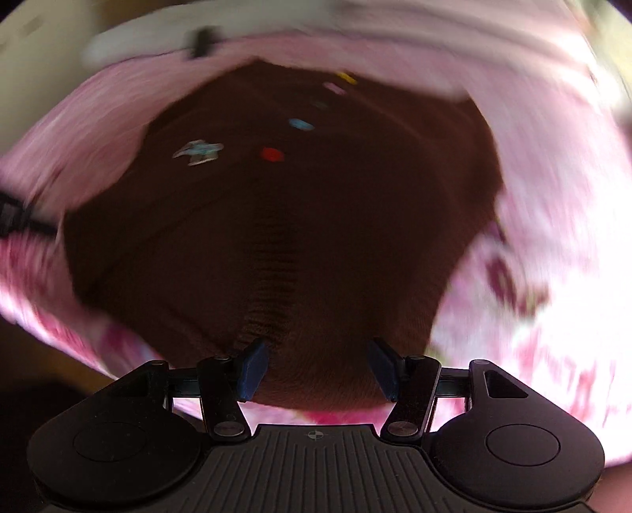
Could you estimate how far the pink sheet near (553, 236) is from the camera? 27 centimeters.
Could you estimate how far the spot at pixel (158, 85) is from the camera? 52 centimeters.
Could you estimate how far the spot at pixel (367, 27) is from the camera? 57 centimeters.
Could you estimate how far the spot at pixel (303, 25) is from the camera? 63 centimeters.
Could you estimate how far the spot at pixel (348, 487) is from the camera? 4 centimeters.
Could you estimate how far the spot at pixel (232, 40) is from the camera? 68 centimeters.
